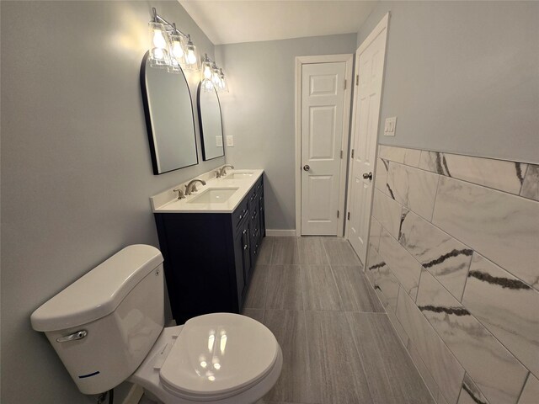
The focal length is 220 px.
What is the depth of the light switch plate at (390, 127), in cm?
156.1
